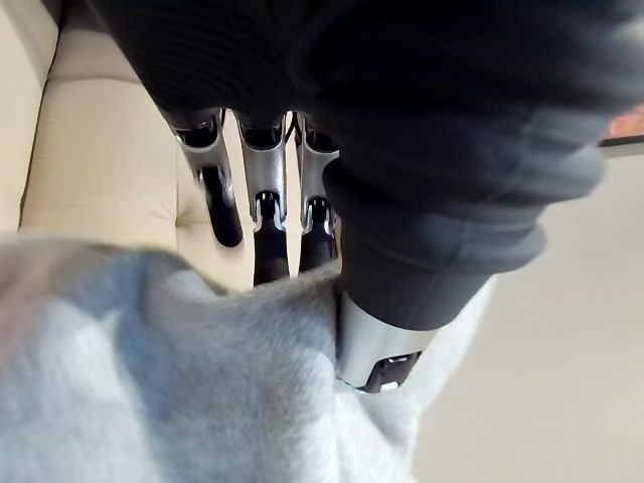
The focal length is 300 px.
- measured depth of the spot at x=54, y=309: 9 centimetres.
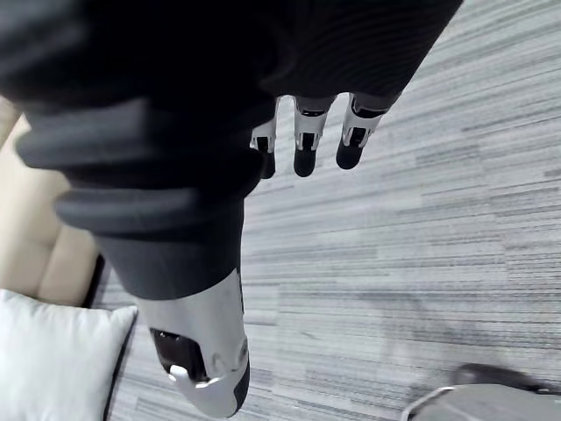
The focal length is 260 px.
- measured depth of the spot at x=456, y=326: 48 centimetres.
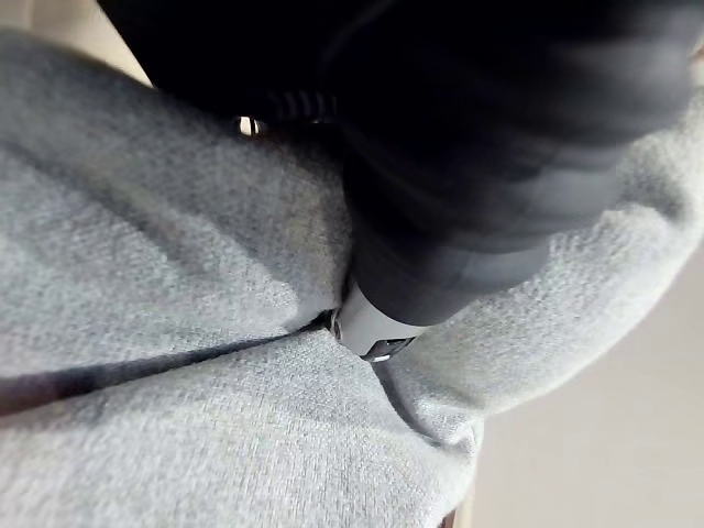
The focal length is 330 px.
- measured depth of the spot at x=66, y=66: 8 centimetres.
